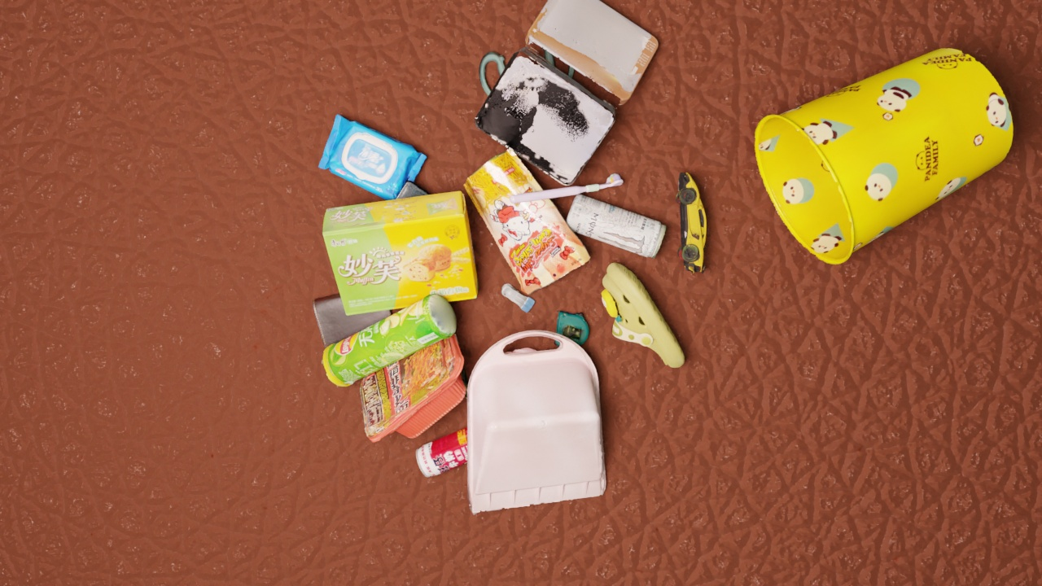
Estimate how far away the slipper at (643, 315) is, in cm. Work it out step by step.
Opposite edges: (611, 262), (677, 368)
Real size parallel to the image plane: about 19.1 cm
Size in the image = sqrt((677 - 611)^2 + (368 - 262)^2) = 125 px
Focal length: about 750 px
Distance from the camera = focal length * real size / size in the image = 750 * 19.1 / 125 = 114.6 cm
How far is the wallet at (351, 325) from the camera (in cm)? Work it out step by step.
Opposite edges: (322, 341), (390, 311)
Real size parallel to the image plane: about 12.0 cm
Size in the image = sqrt((390 - 322)^2 + (341 - 311)^2) = 74 px
Distance from the camera = focal length * real size / size in the image = 750 * 12.0 / 74 = 121.6 cm
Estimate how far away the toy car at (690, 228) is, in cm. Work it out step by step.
Opposite edges: (689, 173), (695, 272)
Real size parallel to the image plane: about 15.1 cm
Size in the image = sqrt((695 - 689)^2 + (272 - 173)^2) = 99 px
Distance from the camera = focal length * real size / size in the image = 750 * 15.1 / 99 = 114.4 cm
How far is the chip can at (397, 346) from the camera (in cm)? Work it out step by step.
Opposite edges: (325, 372), (453, 309)
Real size parallel to the image plane: about 21.9 cm
Size in the image = sqrt((453 - 325)^2 + (372 - 309)^2) = 143 px
Distance from the camera = focal length * real size / size in the image = 750 * 21.9 / 143 = 114.9 cm
